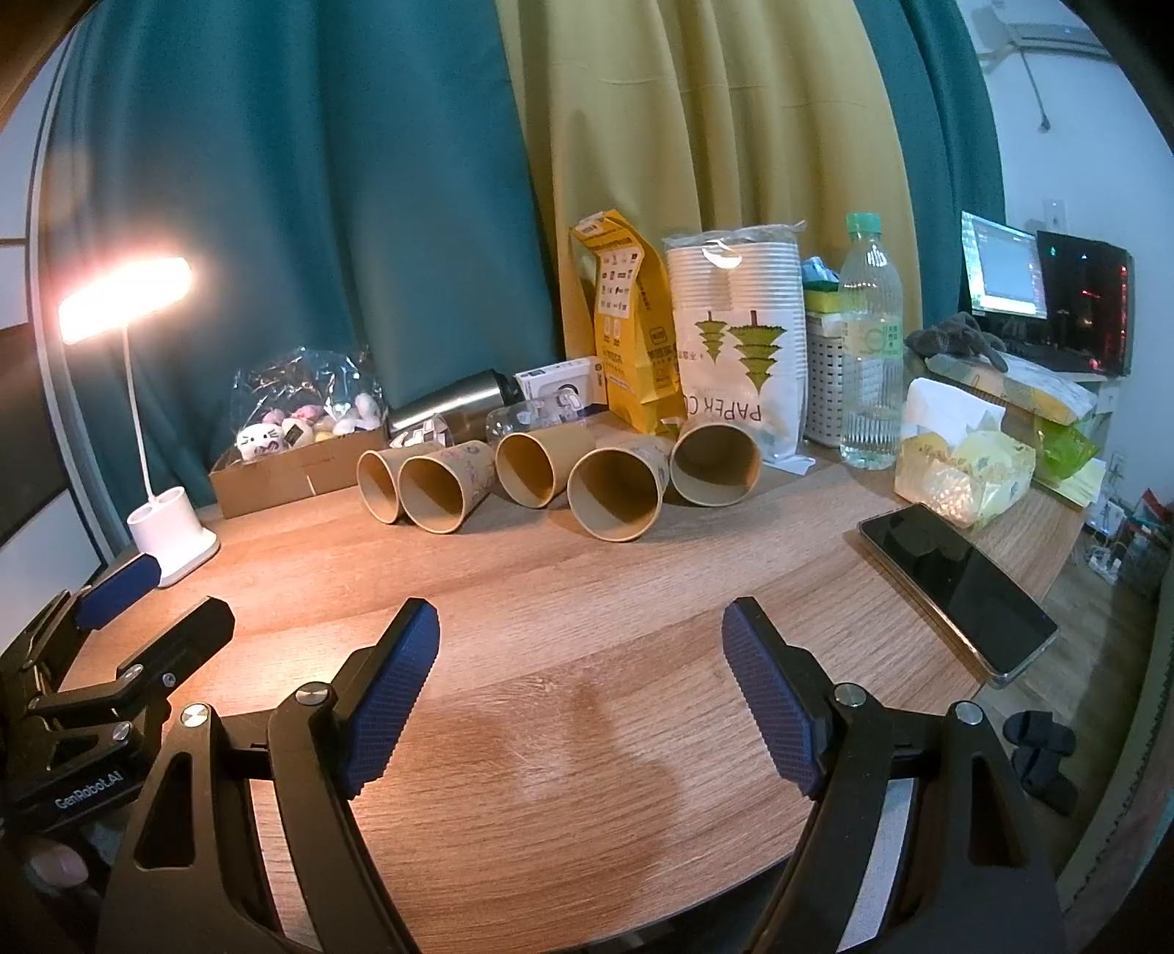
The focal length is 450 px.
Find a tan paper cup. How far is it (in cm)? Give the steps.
Position in the image: (425, 478)
Endpoints: (401, 503), (493, 477)
Size in the image = √((493 − 401)² + (503 − 477)²) = 96 px
True size ≈ 8.9 cm
Distance from the camera = focal length × true size / size in the image = 450 × 8.9 / 96 = 41.7 cm
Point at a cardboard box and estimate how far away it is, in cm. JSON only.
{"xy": [320, 468], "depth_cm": 48.3}
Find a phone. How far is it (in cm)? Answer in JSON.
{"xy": [955, 581], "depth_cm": 20.6}
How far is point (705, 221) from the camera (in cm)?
58.4
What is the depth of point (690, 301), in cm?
41.0
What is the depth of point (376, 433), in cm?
49.4
